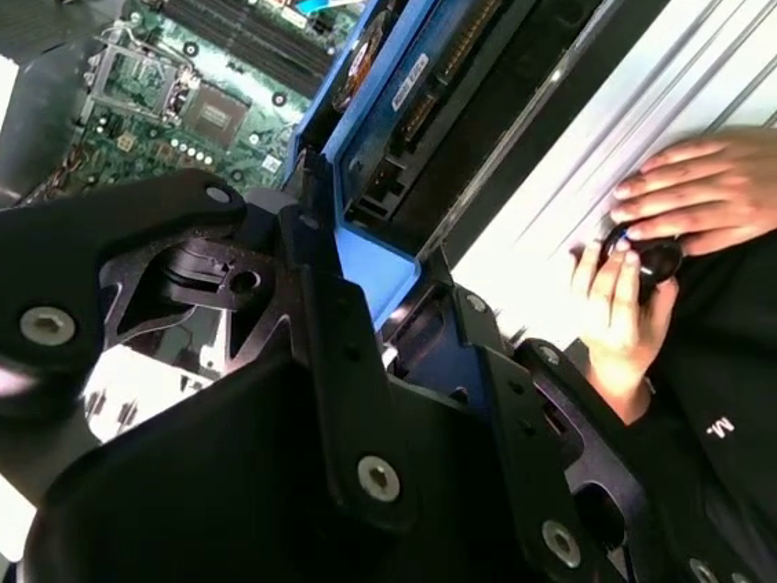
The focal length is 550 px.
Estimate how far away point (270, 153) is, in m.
0.45
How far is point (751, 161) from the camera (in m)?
0.45
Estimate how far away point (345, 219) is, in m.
0.14
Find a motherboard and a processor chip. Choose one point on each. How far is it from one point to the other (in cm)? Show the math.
Motherboard: pixel (207, 72), depth ≈ 41.6 cm
Processor chip: pixel (216, 115), depth ≈ 43.2 cm
Offset across the image ≈ 2.9 cm
Depth offset = 43.2 - 41.6 = 1.6 cm
Straight-line distance = √(offset across the image² + depth offset²) = √(2.9² + 1.6²) = 3.3 cm
